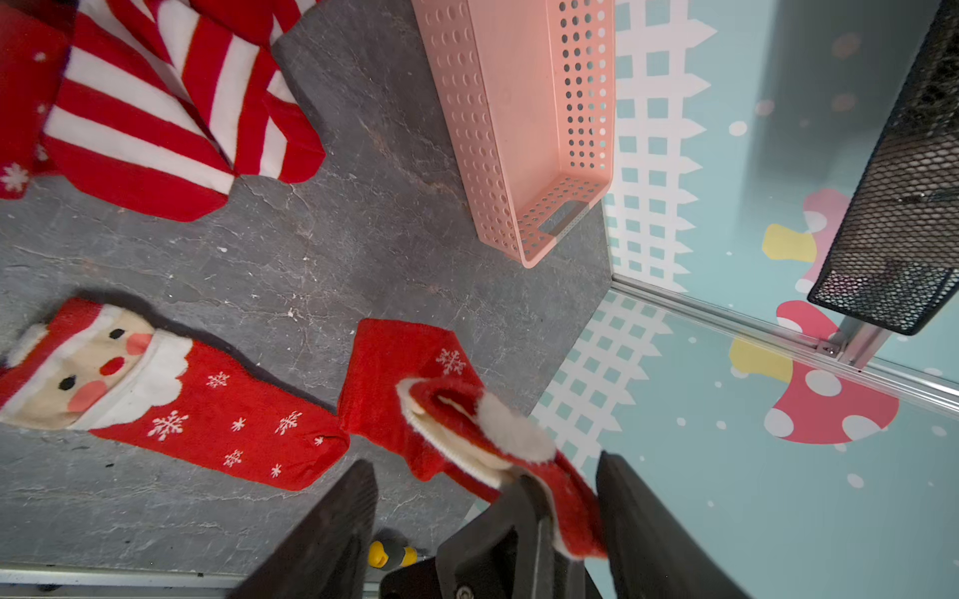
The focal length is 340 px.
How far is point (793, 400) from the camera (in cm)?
60.6
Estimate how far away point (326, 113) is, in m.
0.271
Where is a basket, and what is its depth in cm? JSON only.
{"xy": [521, 57], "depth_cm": 39.3}
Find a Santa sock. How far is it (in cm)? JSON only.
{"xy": [118, 379], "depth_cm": 22.3}
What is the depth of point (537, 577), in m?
0.104
